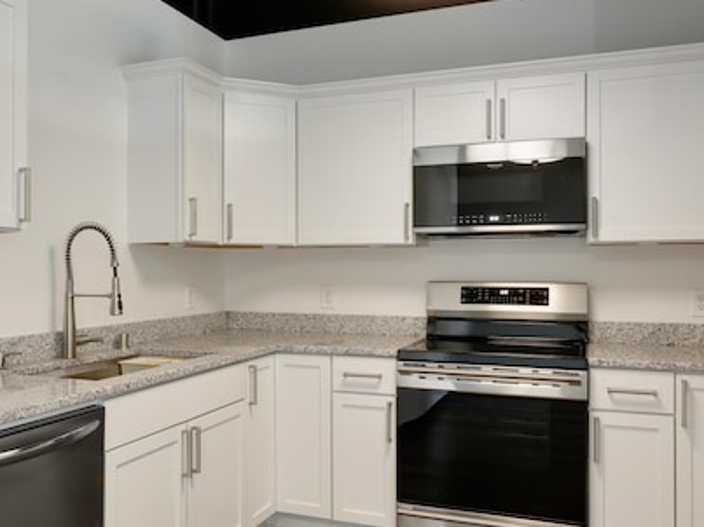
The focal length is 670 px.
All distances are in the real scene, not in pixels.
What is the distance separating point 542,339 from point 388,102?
135 cm

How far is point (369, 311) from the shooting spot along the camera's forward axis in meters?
3.63

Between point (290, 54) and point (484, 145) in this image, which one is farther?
point (290, 54)

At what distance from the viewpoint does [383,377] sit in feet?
9.75

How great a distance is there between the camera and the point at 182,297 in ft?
11.3

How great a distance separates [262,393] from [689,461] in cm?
174

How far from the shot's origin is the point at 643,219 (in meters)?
2.93

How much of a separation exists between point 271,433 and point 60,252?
1237 mm

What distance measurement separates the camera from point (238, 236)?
10.8ft

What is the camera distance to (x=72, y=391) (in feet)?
6.20

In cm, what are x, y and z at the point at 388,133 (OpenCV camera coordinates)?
(17, -63, 327)

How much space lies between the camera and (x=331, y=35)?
12.4ft

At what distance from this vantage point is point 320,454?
10.1 feet

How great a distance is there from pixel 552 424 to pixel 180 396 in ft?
4.81

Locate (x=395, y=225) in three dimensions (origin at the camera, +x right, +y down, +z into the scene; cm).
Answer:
(21, -18, 327)

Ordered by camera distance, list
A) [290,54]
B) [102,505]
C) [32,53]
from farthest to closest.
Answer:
[290,54] > [32,53] > [102,505]

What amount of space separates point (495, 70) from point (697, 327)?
1.47 m

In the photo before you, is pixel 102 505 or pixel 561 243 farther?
pixel 561 243

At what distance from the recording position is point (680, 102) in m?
2.88

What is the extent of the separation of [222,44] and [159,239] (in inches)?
59.7

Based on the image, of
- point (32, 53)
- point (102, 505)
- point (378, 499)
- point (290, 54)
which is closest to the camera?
point (102, 505)

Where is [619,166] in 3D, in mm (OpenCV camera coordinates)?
(1145, -415, 2963)

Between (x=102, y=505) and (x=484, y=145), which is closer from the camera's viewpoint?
(x=102, y=505)
